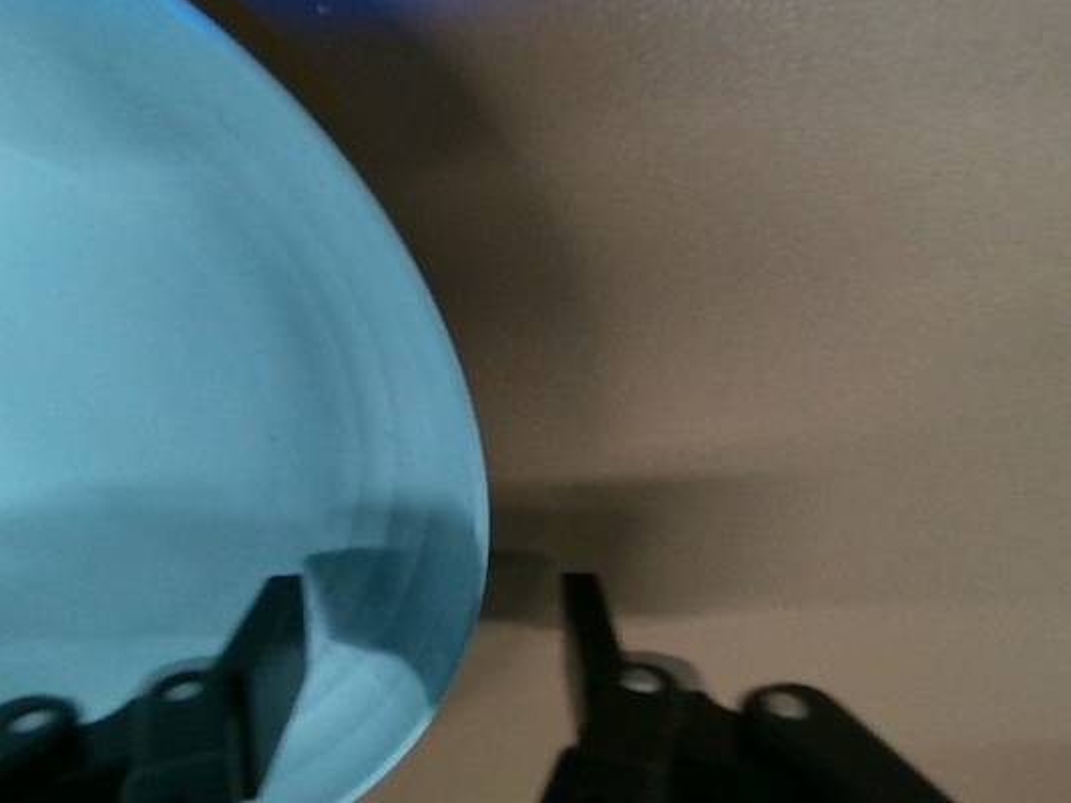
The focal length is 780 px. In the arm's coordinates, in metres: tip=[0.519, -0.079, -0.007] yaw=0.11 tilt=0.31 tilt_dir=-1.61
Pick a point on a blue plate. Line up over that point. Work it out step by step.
Blue plate: at (147, 366)
Going straight down, the gripper lands at: (433, 607)
Gap right in the picture ≈ -0.048 m
Gap up in the picture ≈ 0.060 m
Picture right, in the arm's axes = (cos(yaw), sin(yaw)) = (cos(0.11), sin(0.11)) = (0.994, 0.110)
Picture up, in the arm's axes = (-sin(yaw), cos(yaw)) = (-0.110, 0.994)
Move = gap right * picture right + gap up * picture up = -0.048 * (0.994, 0.110) + 0.060 * (-0.110, 0.994) = (-0.054, 0.054) m
Target = tip + move = (0.519, -0.079) + (-0.054, 0.054) = (0.465, -0.025) m
Length of the move = sqrt((-0.054)^2 + 0.054^2) = 0.076 m
Lined up before the move (within 0.02 m)? 0.076 >= 0.02, so no
